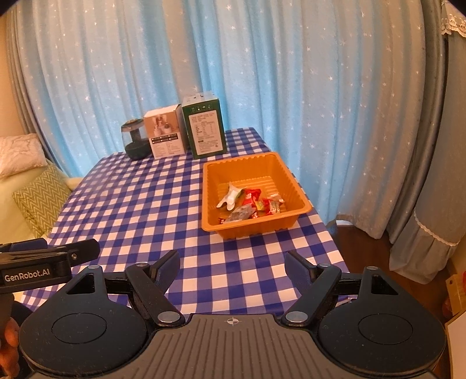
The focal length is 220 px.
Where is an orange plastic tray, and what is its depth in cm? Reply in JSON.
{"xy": [264, 171], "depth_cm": 62.2}
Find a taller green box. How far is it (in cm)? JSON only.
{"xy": [201, 108], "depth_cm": 67.1}
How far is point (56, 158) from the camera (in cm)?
128.4
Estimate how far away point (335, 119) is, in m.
0.899
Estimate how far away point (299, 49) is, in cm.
74.1
